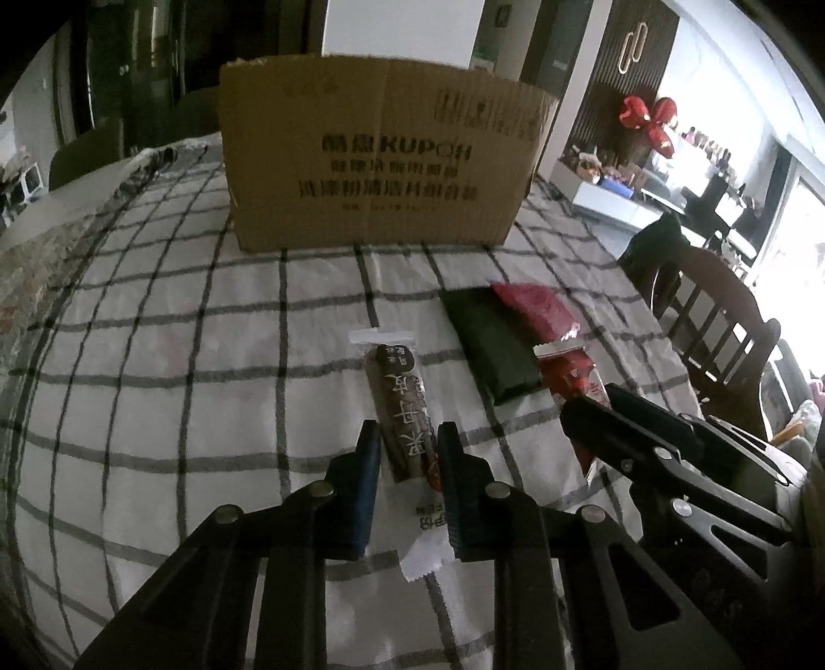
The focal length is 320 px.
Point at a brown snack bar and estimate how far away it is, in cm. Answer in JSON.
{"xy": [400, 397], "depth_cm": 13.0}
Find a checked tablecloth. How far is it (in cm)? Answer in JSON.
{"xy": [181, 361], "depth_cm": 15.8}
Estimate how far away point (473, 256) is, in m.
0.257
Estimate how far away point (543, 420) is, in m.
0.173
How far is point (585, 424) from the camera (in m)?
0.107
